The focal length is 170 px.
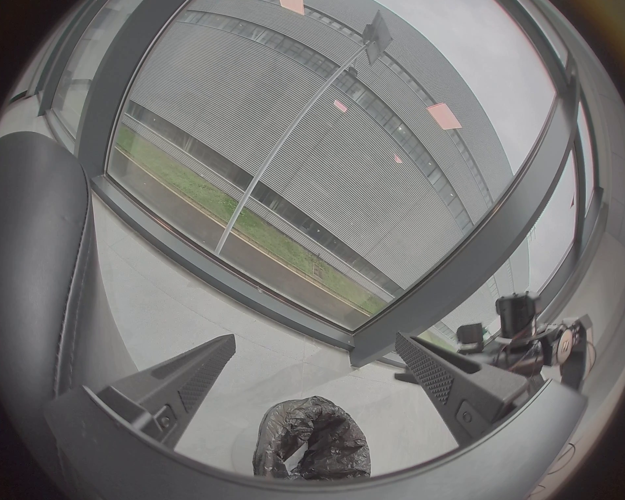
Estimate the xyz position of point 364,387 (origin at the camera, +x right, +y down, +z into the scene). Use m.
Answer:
(0.239, 0.629, 0.623)

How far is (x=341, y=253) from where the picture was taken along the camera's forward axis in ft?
1.938

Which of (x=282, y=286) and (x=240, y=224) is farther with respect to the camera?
(x=282, y=286)

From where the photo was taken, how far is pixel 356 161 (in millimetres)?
445

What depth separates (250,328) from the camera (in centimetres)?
53.8

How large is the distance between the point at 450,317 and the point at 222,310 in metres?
1.164

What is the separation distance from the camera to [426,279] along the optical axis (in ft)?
2.055

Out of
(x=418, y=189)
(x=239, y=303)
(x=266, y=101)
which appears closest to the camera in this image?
(x=266, y=101)

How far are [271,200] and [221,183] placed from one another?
0.560 feet

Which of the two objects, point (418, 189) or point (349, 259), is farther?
point (349, 259)

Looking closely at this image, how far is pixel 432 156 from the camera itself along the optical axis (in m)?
0.421

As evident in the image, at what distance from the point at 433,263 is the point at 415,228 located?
7.97 inches

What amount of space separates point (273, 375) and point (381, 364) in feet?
2.194

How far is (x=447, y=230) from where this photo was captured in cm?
53.9

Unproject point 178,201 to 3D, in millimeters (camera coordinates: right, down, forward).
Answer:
(-472, -171, 493)

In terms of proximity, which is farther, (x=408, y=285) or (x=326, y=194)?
(x=408, y=285)

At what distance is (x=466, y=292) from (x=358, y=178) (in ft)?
1.779

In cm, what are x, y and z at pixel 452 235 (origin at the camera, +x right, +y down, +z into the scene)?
(54.6, -5.7, 54.7)

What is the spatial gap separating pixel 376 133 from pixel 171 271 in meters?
0.777

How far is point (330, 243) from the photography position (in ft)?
1.872

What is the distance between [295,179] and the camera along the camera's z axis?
47.3 centimetres

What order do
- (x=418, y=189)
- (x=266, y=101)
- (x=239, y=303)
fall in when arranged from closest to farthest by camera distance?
(x=266, y=101), (x=418, y=189), (x=239, y=303)

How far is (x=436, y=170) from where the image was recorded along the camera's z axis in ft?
1.450
